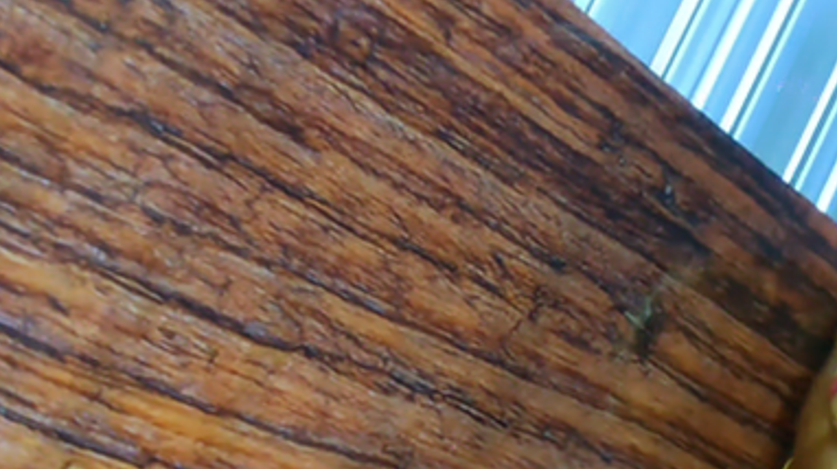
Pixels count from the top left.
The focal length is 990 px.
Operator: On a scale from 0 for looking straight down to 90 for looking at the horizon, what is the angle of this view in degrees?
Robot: 27
